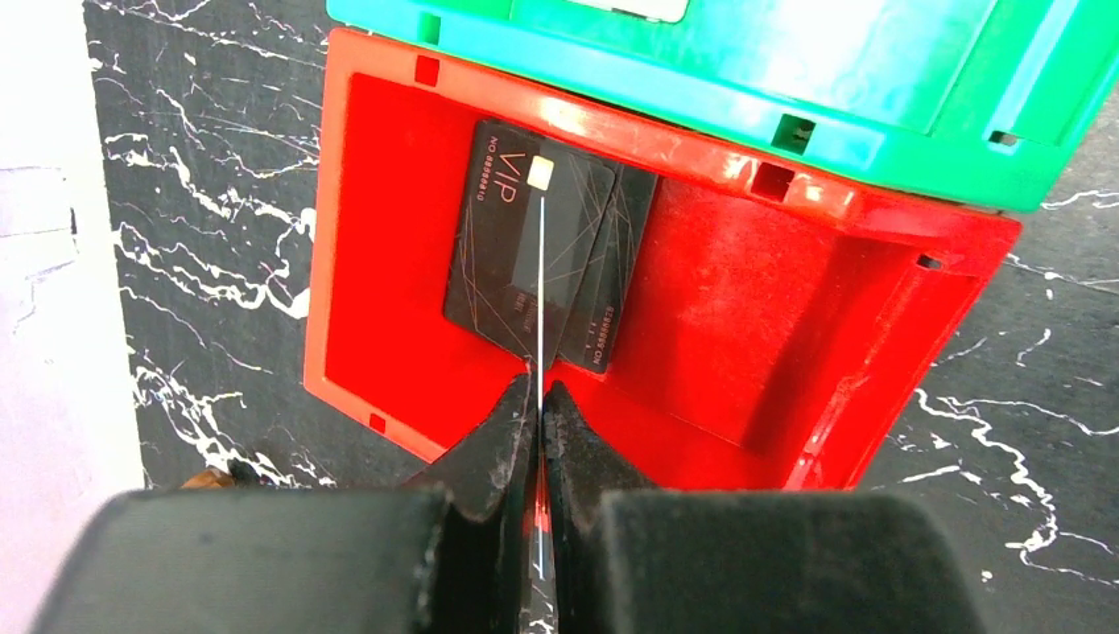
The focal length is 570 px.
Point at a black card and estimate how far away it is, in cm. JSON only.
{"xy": [529, 171], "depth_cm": 20.9}
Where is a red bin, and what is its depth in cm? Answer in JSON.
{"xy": [813, 274], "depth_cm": 18.9}
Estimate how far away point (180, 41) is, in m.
0.289
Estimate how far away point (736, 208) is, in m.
0.192
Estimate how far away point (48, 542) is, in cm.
43.1
